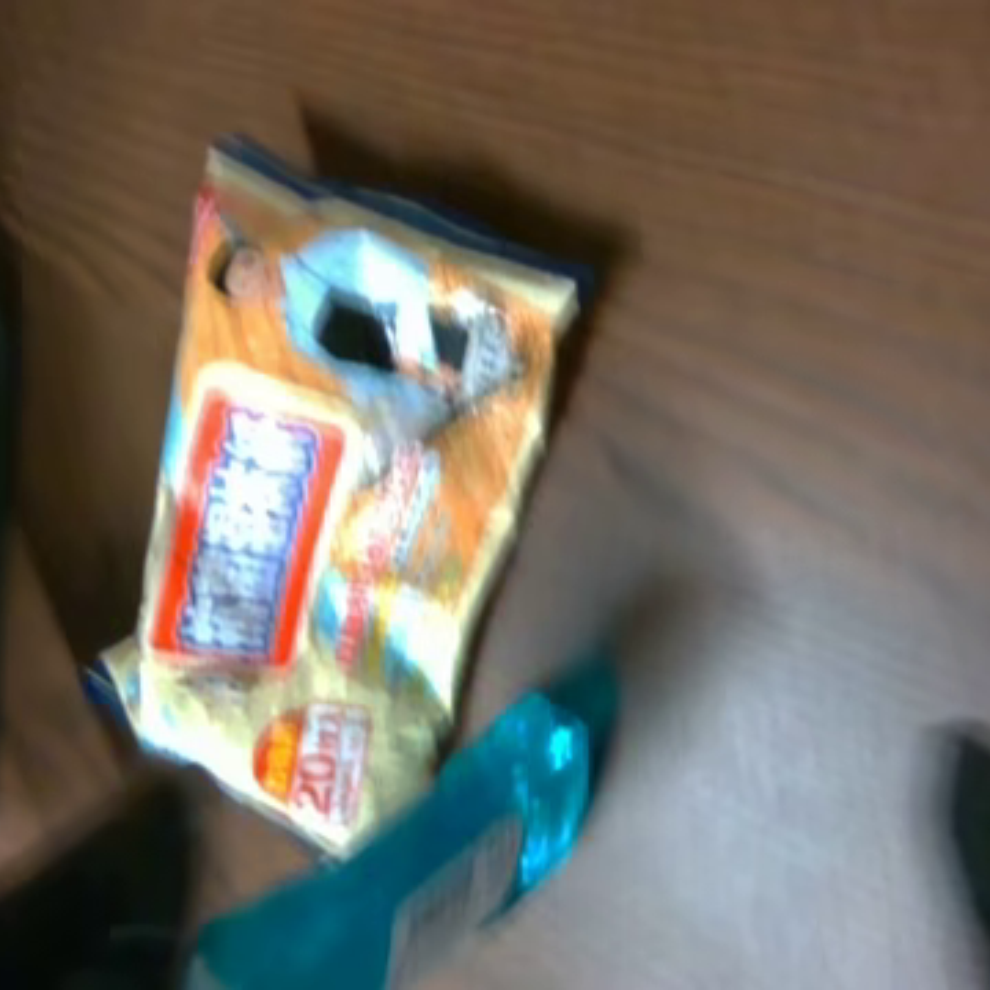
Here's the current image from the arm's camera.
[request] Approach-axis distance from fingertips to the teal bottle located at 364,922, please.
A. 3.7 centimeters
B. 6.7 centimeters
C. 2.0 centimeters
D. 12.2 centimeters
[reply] B
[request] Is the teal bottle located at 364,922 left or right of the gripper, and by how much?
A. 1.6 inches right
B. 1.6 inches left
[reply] B
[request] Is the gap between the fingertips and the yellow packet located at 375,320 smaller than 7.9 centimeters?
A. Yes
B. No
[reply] B
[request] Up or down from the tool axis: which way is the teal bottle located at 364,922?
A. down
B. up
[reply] A
